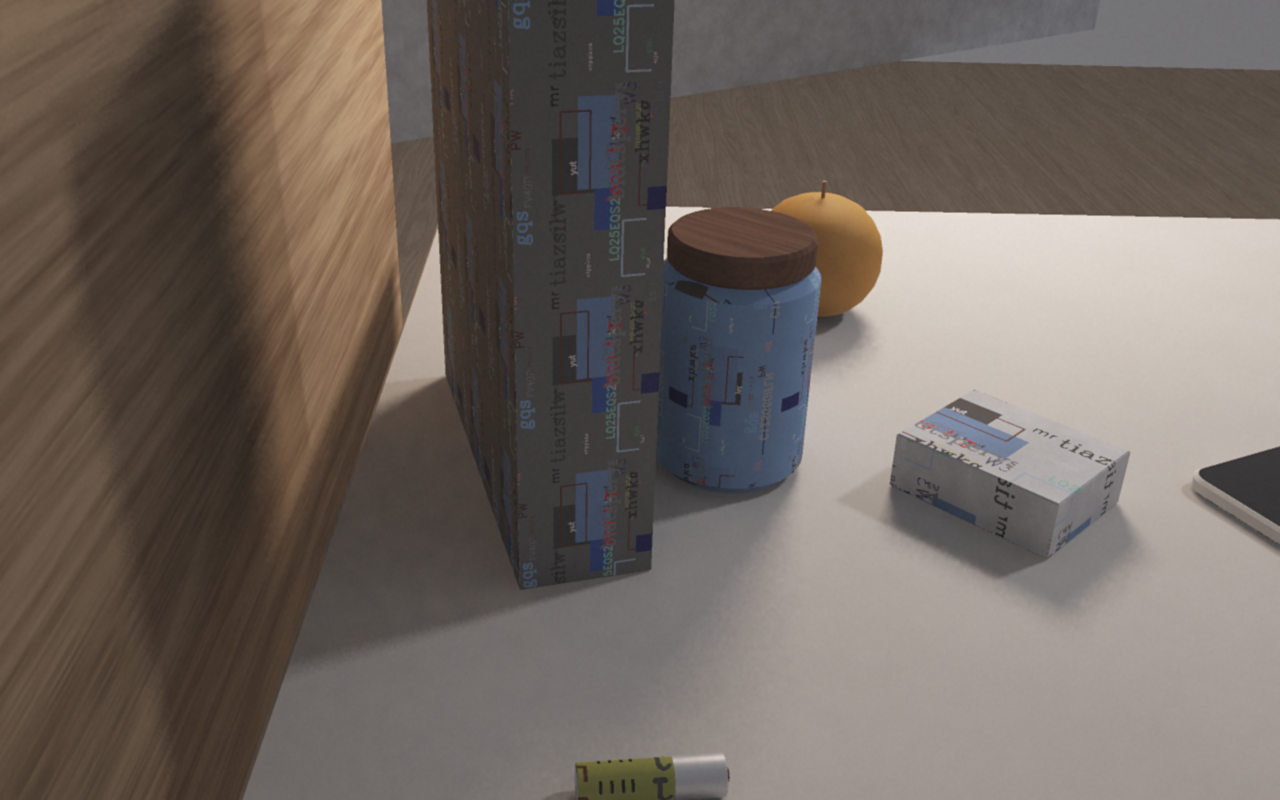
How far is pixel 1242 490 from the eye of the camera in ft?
1.935

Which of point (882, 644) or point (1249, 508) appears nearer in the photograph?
point (882, 644)

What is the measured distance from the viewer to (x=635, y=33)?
0.424 metres

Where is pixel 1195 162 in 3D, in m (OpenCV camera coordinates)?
(1.742, -0.745, 3.936)

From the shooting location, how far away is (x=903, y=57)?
5048mm

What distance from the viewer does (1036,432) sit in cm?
59.1

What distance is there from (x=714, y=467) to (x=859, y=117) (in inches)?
153.62

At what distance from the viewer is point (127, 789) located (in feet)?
1.385

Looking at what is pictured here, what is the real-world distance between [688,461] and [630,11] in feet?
0.750

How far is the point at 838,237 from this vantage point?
724mm

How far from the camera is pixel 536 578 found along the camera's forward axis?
0.518 metres

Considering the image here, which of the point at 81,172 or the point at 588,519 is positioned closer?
the point at 81,172

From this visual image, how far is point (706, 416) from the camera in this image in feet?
1.861

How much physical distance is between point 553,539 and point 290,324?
0.210 meters

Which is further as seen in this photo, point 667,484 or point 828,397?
point 828,397

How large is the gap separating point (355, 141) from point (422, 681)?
43.2cm

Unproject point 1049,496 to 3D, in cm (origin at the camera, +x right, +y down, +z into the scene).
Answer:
(17.6, 4.2, 54.1)
